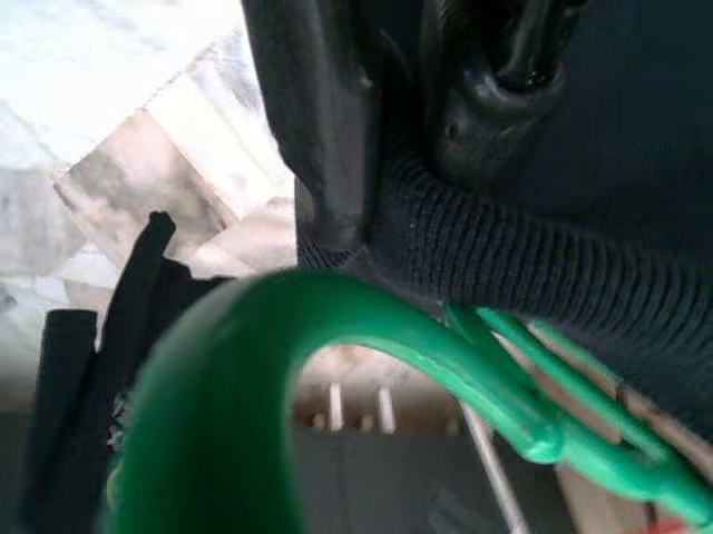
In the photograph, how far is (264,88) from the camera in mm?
62

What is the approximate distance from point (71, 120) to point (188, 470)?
0.973 m

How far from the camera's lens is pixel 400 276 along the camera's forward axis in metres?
0.071

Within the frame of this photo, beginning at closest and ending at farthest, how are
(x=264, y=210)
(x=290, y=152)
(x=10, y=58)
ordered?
1. (x=290, y=152)
2. (x=10, y=58)
3. (x=264, y=210)

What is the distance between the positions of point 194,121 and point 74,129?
0.224 m

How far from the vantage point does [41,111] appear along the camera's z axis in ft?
2.608

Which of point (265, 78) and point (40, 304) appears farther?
point (40, 304)

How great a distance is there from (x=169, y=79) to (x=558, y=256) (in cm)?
87.6

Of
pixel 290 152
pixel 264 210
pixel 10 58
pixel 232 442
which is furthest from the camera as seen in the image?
pixel 264 210

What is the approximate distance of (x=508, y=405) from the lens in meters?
0.072

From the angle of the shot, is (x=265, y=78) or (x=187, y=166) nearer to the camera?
(x=265, y=78)

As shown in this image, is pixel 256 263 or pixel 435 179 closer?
pixel 435 179

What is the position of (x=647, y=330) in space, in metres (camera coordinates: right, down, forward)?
(0.041, 0.008, 0.061)

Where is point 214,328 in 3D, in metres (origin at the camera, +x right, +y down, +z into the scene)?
(-0.016, 0.006, 0.050)

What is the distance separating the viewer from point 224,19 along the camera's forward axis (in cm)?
72.8

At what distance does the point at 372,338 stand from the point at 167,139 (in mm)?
913

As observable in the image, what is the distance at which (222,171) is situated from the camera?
3.004 ft

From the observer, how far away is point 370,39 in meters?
0.054

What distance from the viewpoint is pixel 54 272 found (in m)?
1.050

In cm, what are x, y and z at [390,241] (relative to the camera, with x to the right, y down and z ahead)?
(0.5, -0.5, 7.0)

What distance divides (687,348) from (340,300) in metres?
0.049

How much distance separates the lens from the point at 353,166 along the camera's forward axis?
6.1 centimetres
